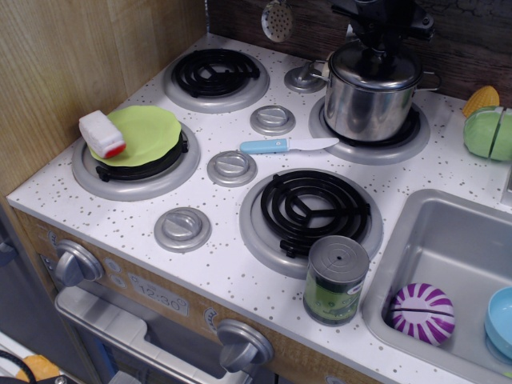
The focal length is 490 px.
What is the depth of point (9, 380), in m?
0.263
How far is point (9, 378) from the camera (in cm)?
26.4
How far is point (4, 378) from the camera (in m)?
0.264
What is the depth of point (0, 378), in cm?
26.3
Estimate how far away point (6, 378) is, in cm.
26.4
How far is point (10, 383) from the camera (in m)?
0.262
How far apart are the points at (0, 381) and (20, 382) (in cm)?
1.1
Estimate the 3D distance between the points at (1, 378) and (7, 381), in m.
0.004
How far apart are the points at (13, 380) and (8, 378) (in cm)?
0.3
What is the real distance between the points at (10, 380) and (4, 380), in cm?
0.3
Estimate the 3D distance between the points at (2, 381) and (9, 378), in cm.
0.3
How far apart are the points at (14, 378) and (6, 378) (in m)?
0.004
